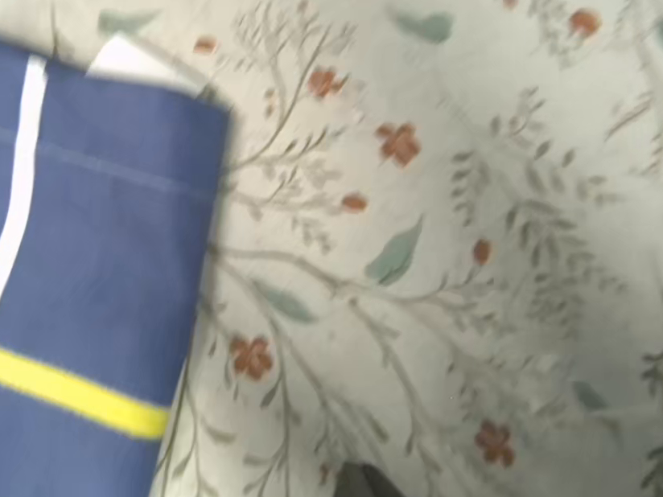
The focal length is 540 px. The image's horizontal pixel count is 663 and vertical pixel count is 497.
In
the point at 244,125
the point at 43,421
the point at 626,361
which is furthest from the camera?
the point at 626,361

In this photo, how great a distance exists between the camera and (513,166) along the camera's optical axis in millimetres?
237

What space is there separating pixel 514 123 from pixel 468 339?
8.2cm

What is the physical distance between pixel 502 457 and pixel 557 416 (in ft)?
0.08

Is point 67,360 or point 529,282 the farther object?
point 529,282

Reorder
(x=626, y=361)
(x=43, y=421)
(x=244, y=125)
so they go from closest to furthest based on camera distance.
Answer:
1. (x=43, y=421)
2. (x=244, y=125)
3. (x=626, y=361)

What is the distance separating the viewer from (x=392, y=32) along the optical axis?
23.1 centimetres

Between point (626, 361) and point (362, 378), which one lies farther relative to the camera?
point (626, 361)

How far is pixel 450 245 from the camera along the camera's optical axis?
0.738 feet

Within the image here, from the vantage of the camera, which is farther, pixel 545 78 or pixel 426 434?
pixel 545 78

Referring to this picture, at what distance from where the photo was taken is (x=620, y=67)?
0.838ft

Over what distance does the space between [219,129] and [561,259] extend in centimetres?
13.6

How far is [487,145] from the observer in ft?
0.77

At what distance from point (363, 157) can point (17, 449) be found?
0.520 feet

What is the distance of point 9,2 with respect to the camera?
0.19 meters

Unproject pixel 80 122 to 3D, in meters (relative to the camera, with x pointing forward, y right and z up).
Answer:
(0.175, -0.089, 0.042)

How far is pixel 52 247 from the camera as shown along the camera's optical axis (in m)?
0.17

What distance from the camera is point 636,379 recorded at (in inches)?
9.33

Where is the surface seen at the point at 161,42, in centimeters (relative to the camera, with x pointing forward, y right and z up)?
(20.2, -6.7, 7.7)

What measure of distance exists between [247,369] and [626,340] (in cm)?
13.8

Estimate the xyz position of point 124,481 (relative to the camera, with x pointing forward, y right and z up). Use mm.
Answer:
(173, -68, -71)

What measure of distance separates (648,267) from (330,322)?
0.12 meters

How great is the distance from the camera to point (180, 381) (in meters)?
0.19
